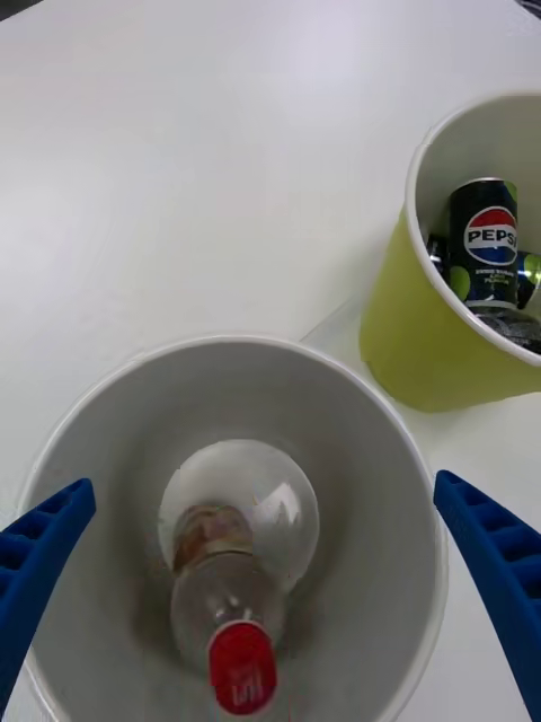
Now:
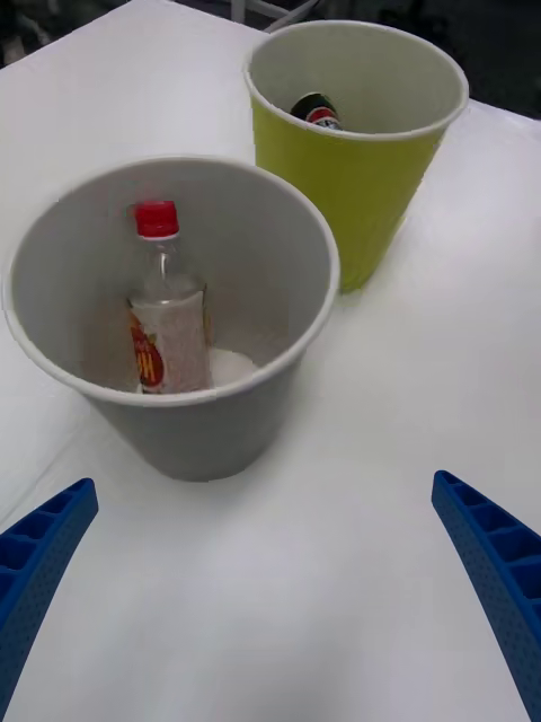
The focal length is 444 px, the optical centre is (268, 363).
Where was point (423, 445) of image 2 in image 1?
[465, 648]
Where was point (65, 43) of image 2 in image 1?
out of view
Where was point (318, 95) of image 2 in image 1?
[499, 182]
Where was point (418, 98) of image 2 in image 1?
out of view
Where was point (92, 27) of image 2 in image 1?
out of view
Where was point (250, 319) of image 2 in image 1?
[320, 469]
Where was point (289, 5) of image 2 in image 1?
out of view
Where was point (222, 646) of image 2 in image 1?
out of view
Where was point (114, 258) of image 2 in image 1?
[178, 410]
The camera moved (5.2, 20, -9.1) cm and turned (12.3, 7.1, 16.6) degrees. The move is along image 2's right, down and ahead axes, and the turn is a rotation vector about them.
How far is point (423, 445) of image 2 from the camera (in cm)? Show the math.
Match in image 1: (465, 648)
Lens distortion: small
With the camera's turn undone = (465, 648) rotated by (-12.3, -7.1, -16.6) degrees = (521, 707)
Shift in y = 707 - 445 = 262 px
Pixels from centre = 707 - 363 = 344 px
Depth = (focal length × move down - pixels from centre × move ahead) / shift = (444 × 20 - 344 × (-9.1)) / 262 = (8880 - (-3130.4)) / 262 = 12010.4 / 262 = 45.8 cm
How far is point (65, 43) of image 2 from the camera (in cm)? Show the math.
Match in image 1: out of view, so can't triangulate
Depth by eye ≈ 81.9 cm
